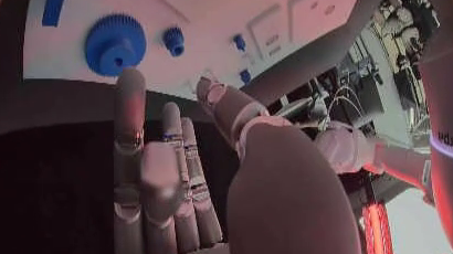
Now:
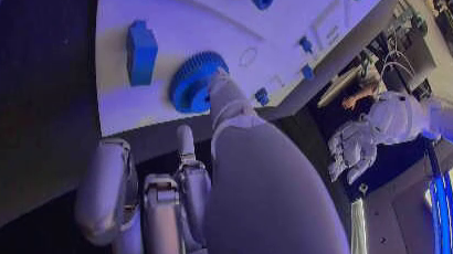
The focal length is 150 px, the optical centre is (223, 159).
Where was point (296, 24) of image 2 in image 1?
[226, 17]
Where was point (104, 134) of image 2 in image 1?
[24, 75]
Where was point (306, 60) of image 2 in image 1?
[245, 64]
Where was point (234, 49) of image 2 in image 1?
[153, 21]
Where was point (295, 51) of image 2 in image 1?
[229, 48]
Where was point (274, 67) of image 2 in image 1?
[204, 58]
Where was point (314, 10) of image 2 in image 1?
[249, 7]
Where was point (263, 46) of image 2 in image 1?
[188, 28]
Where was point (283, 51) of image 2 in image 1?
[213, 42]
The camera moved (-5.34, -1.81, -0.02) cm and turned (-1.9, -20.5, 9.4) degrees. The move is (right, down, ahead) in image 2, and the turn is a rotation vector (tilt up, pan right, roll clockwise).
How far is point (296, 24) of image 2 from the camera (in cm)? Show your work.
In image 1: (226, 17)
Lens distortion: too large to triangulate
Depth ≈ 13.8 cm
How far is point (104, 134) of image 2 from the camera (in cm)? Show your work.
In image 1: (24, 75)
Lens distortion: too large to triangulate
Depth ≈ 11.7 cm
